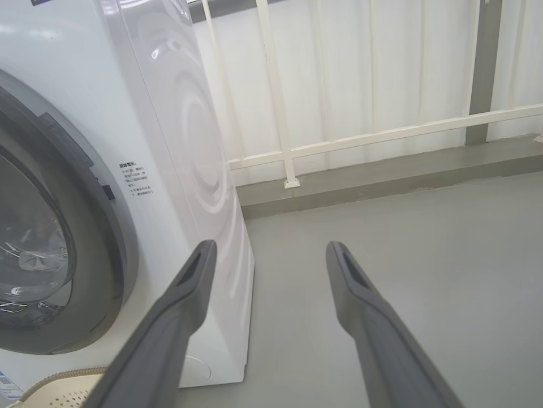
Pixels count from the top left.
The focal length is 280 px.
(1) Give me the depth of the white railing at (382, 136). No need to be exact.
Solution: Somewhere near 130 cm.
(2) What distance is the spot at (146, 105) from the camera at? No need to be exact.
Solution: About 35 cm from the camera.
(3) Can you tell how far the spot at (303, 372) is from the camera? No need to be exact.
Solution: I'd say 56 cm.
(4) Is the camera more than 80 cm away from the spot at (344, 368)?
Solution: no
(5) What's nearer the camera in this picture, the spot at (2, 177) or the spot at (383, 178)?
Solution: I'd say the spot at (2, 177).
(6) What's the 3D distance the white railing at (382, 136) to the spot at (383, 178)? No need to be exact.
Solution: Looks like 21 cm.
